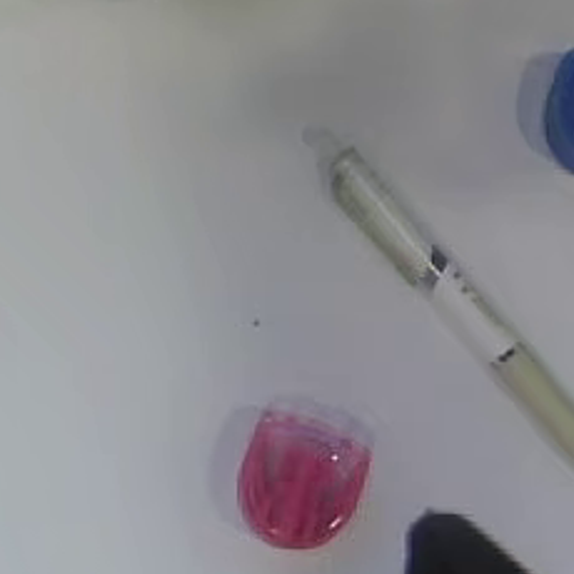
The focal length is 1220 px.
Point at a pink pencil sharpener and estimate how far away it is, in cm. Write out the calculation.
Position in the image: (305, 465)
Opposite edges: (285, 548), (319, 412)
Span in pixels = √((319 - 285)² + (548 - 412)²) = 140 px
Physical span ≈ 4.5 cm
Depth = focal length × physical span / span in pixels = 1220 × 4.5 / 140 = 39.2 cm
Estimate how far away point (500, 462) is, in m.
0.395
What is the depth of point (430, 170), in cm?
41.7
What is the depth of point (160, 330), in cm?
40.8
